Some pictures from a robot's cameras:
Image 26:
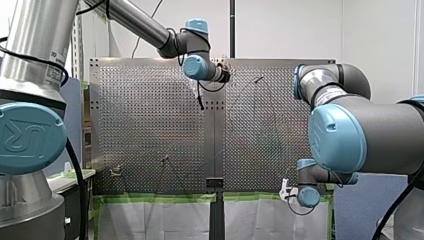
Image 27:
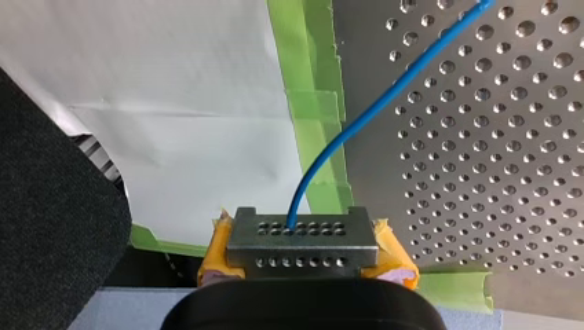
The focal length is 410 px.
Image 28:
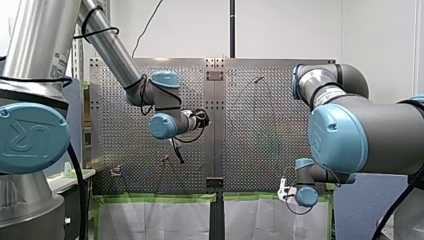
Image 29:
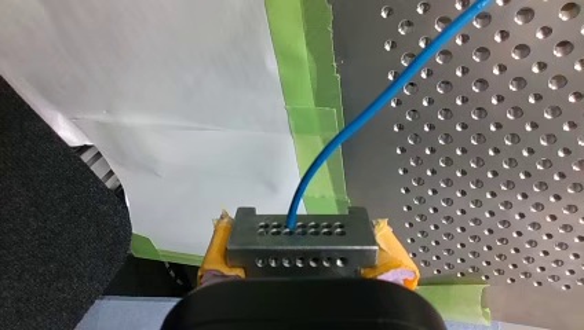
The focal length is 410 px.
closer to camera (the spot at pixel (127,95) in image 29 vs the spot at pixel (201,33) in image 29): the spot at pixel (201,33) in image 29
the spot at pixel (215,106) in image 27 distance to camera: 13.7 inches
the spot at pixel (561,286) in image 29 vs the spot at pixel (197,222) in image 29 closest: the spot at pixel (561,286) in image 29
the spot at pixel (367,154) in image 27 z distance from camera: 12.6 inches
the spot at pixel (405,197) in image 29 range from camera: 13.0 inches
